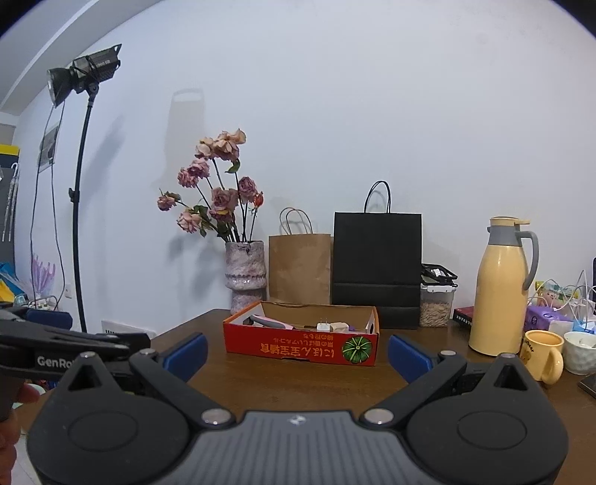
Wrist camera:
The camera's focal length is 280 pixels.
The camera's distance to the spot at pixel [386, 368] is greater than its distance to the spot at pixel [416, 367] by 403 mm.
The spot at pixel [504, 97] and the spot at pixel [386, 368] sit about 1028 mm from each other.
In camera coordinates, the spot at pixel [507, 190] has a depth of 717 mm.
